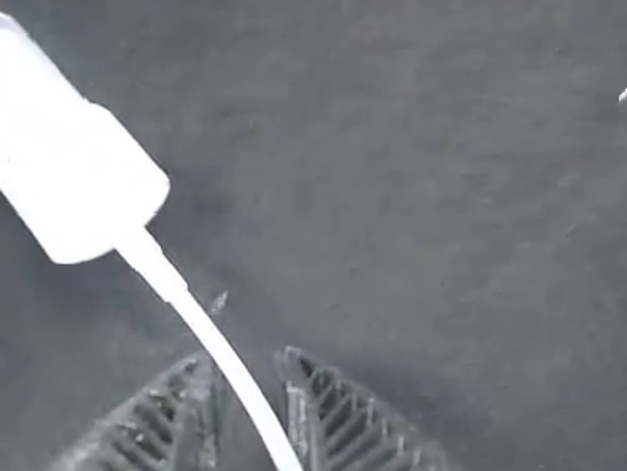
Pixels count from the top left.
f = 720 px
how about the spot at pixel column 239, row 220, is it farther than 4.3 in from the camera yes
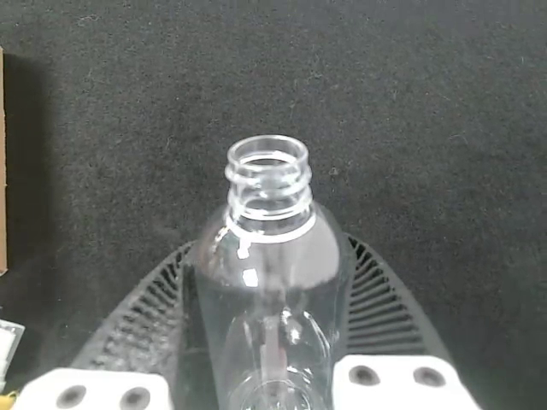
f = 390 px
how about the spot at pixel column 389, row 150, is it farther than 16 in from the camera no
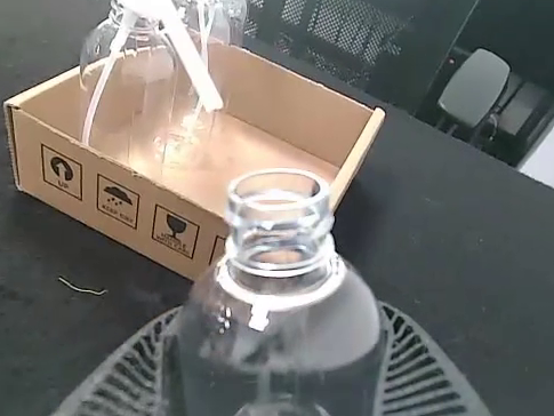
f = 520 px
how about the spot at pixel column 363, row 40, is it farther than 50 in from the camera no
